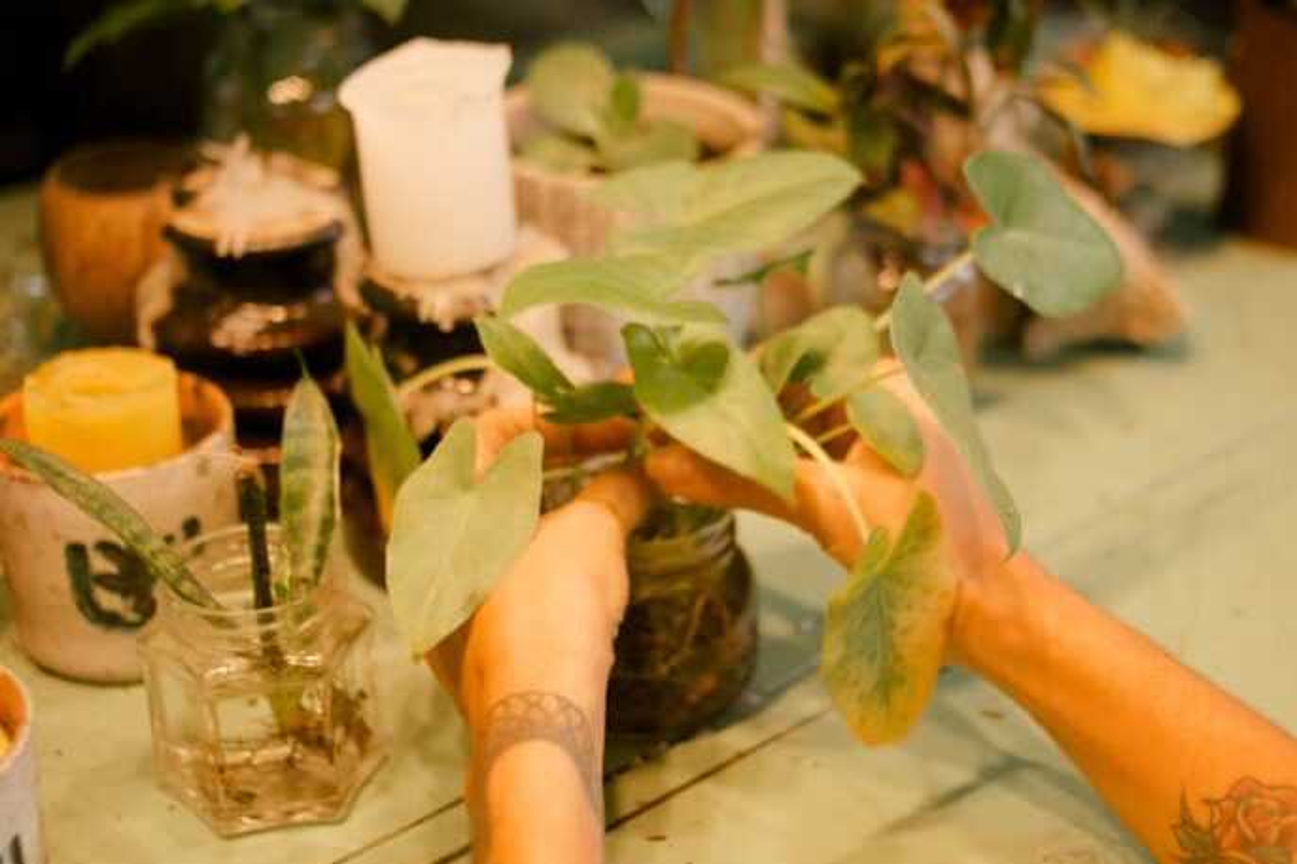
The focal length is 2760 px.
**Farther one, the terracotta pot at column 573, row 190 or the yellow candle at column 104, row 409?**
The terracotta pot

**How far should the jaws open to grab the glass jar at column 259, row 696 in meters?**
0.11 m

**Determine whether the wooden bowl or the plant cutting at column 747, row 401 is closer to the camera.**
The plant cutting

**Let's figure out how wide the white pillar candle at column 433, row 157 is. Give it in meters.**
0.08 m

**Find the true width of the plant cutting at column 747, row 401. Give it in meters.**
0.34 m

**Ignore everything else; how wide is the yellow candle at column 104, row 409 in meters?**
0.08 m

